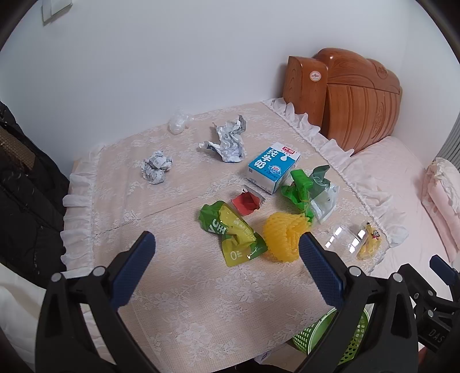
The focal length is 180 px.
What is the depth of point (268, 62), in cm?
46.8
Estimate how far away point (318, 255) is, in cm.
8.2
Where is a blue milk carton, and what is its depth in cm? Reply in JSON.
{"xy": [267, 171], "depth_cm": 31.4}
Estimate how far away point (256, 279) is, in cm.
23.8
